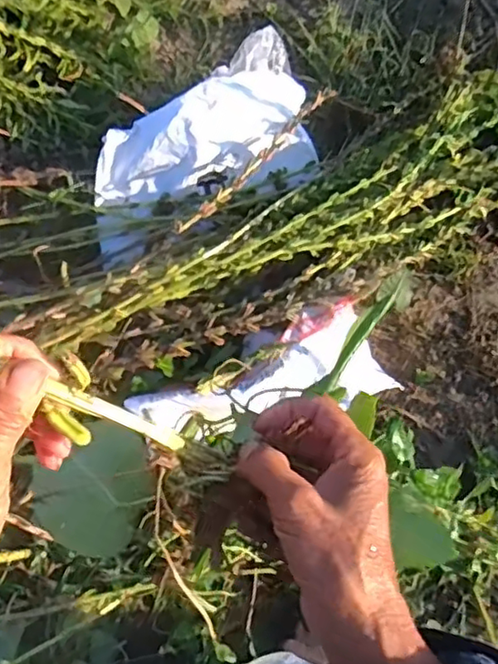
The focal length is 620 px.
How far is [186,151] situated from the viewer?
4.189 feet

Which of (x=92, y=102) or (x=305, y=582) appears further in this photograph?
(x=92, y=102)

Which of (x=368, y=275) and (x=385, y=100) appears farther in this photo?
(x=385, y=100)

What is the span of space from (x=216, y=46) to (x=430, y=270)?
0.717m

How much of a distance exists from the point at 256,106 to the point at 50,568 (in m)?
0.962

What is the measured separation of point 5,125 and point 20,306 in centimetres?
45.6

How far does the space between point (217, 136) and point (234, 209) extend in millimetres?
150

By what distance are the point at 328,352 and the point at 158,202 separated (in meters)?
0.499

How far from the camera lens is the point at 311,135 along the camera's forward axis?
1.329 metres

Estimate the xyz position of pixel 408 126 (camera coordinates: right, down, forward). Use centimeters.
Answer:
(33.4, -42.9, 130.2)

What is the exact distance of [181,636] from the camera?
108.1cm

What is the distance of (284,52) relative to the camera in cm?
135.7

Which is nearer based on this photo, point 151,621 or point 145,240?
point 151,621

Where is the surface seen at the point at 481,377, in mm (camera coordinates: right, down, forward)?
(458, 89, 1218)

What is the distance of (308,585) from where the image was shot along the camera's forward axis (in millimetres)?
299

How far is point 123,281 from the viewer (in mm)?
1126

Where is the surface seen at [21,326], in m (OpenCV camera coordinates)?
(-0.415, -0.010, 1.135)

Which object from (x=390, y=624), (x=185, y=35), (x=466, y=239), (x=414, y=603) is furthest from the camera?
(x=185, y=35)

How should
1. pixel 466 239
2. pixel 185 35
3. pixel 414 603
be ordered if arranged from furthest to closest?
pixel 185 35 → pixel 466 239 → pixel 414 603

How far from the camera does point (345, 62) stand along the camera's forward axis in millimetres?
1395

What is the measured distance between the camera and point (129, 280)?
113.0 cm

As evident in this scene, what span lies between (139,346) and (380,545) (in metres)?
0.894

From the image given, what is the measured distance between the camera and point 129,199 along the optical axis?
133.8 centimetres
